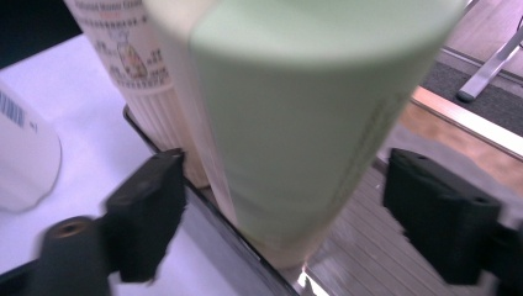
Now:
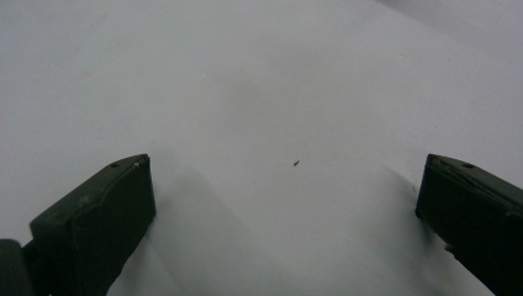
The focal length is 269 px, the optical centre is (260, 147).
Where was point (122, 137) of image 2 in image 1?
out of view
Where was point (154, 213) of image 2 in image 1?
on the gripper
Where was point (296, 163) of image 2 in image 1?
out of view
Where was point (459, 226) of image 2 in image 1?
on the gripper
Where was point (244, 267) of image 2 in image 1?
out of view
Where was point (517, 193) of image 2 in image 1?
on the gripper
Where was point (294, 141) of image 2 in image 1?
out of view
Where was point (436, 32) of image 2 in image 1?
out of view
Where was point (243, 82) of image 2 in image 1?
out of view
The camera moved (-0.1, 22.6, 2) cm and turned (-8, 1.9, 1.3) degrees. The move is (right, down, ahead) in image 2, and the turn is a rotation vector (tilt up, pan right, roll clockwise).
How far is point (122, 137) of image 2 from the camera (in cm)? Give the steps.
Match in image 1: out of view, so can't triangulate
Depth ≈ 10.9 cm
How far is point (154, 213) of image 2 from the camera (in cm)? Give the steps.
Match in image 1: it moves with the camera, so can't triangulate
Depth ≈ 9.5 cm
